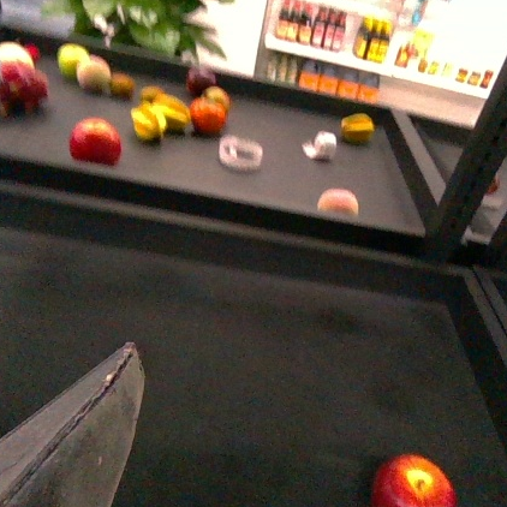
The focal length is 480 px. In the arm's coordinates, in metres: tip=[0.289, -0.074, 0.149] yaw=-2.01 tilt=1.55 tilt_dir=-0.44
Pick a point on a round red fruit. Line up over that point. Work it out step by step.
Round red fruit: pixel (413, 490)
Going straight down, the gripper lands: below the picture
Offset right in the picture ≈ 0.187 m
Offset up in the picture ≈ 0.203 m
Picture right, in the arm's axes = (cos(yaw), sin(yaw)) = (cos(-2.01), sin(-2.01)) = (-0.425, -0.905)
Picture up, in the arm's axes = (-sin(yaw), cos(yaw)) = (0.905, -0.425)
Move = offset right × picture right + offset up × picture up = 0.187 × (-0.425, -0.905) + 0.203 × (0.905, -0.425) = (0.104, -0.256) m
Goal = tip + move = (0.289, -0.074) + (0.104, -0.256) = (0.393, -0.330) m
Length of the move = √(0.104² + (-0.256)²) = 0.276 m
Lined up already (within 0.02 m)? 0.276 ≥ 0.02, so no
